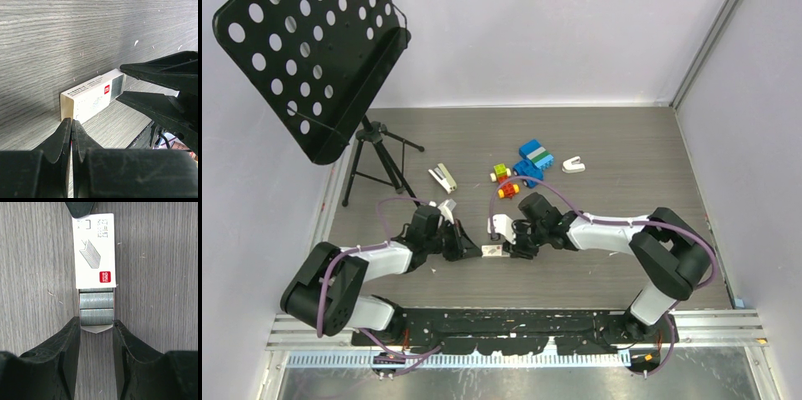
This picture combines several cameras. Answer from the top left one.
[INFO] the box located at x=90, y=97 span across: 33 millimeters.
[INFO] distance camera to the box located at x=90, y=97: 153 millimeters.
